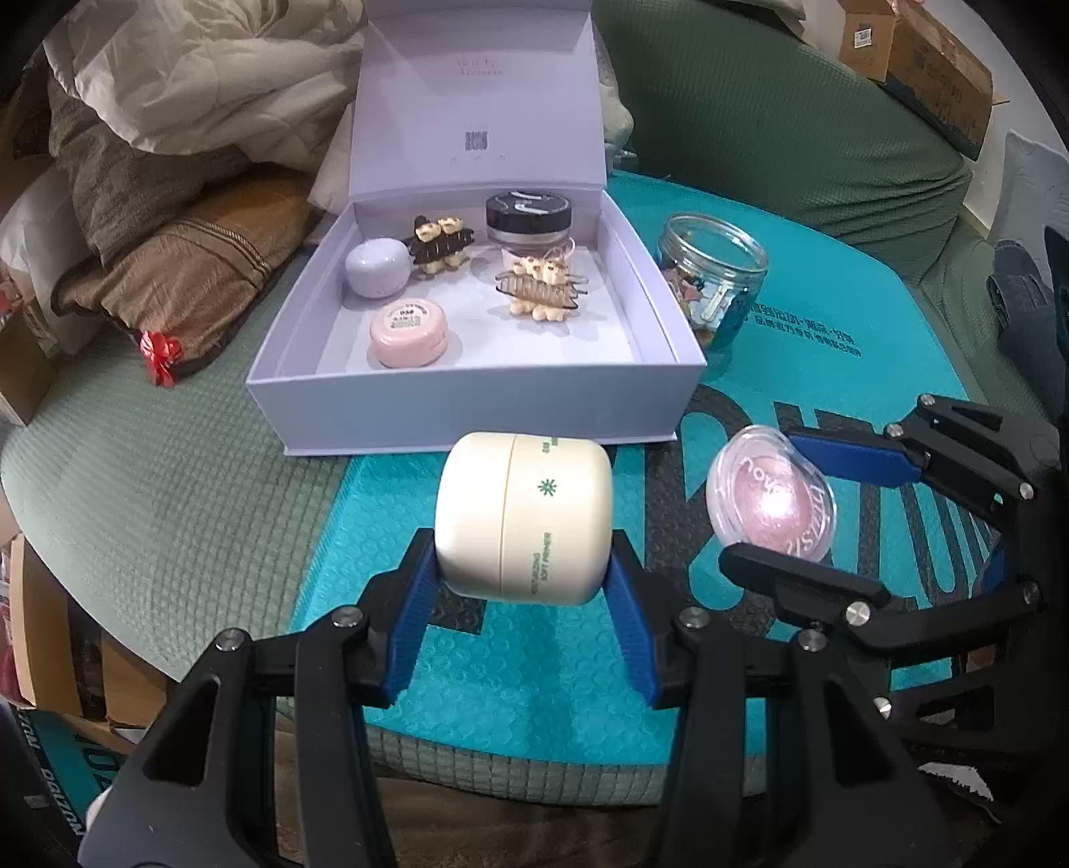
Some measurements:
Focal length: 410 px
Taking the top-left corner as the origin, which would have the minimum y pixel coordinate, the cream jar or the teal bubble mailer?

the cream jar

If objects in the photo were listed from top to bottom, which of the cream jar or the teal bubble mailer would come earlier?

the cream jar

